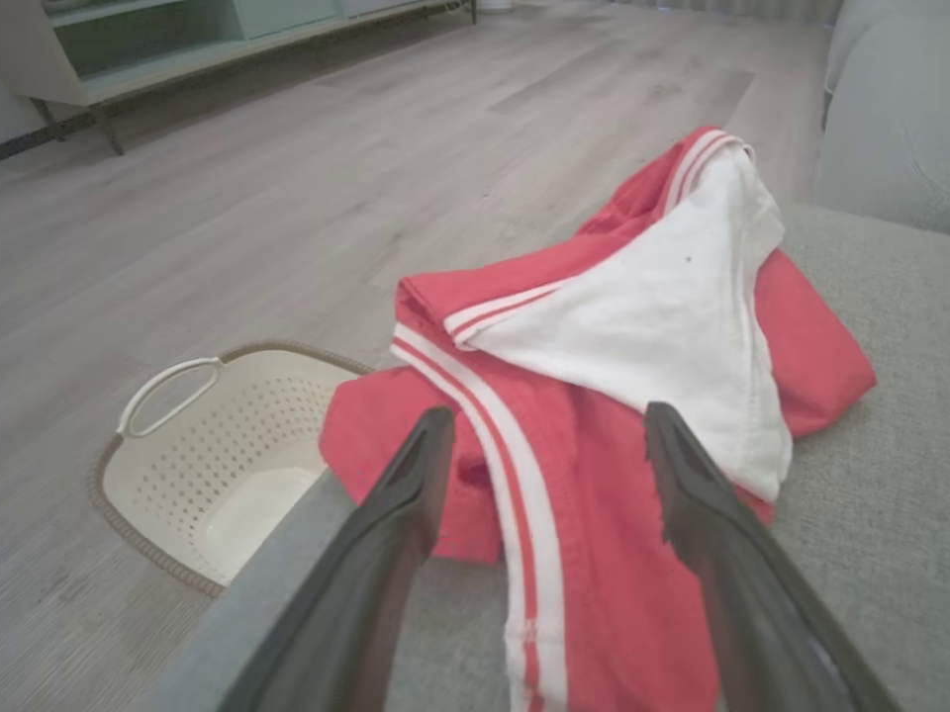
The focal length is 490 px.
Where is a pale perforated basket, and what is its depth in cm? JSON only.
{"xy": [211, 445], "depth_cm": 53.3}
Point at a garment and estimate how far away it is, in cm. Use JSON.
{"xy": [627, 326], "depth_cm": 17.0}
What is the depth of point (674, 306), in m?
0.17
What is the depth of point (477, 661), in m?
0.14
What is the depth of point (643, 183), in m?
0.24
